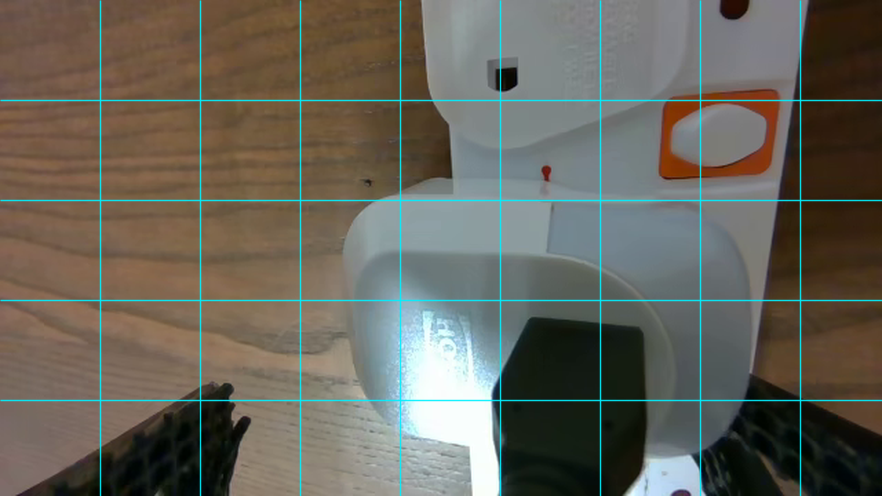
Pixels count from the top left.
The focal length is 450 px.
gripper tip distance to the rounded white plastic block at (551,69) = 7.3 cm
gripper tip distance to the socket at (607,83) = 7.3 cm
